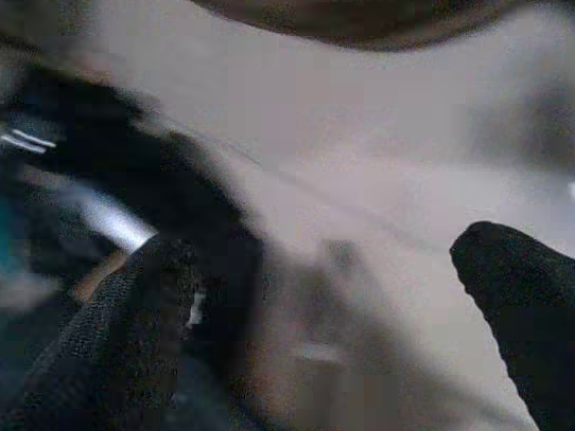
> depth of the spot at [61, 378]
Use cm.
It's 6.1 centimeters away.
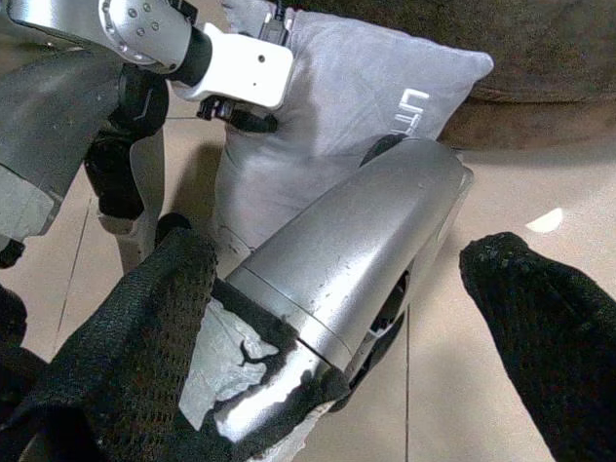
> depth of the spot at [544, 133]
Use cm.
It's 51.5 centimeters away.
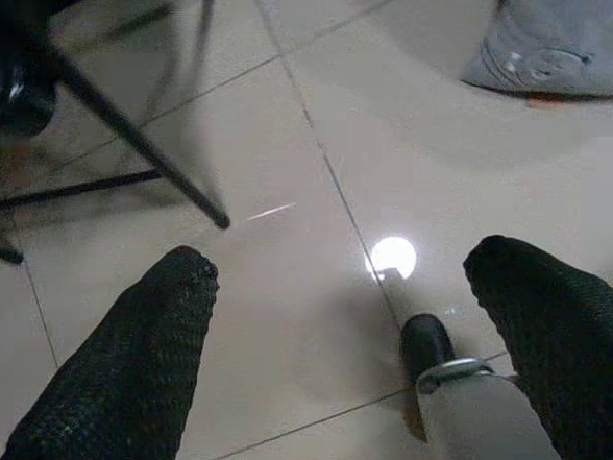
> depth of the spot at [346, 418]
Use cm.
It's 61.8 centimeters away.
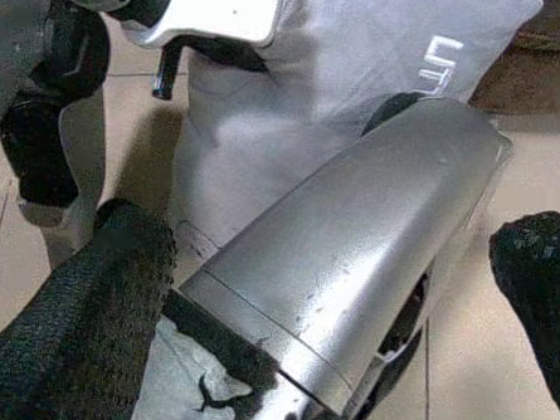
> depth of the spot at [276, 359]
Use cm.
It's 15.8 centimeters away.
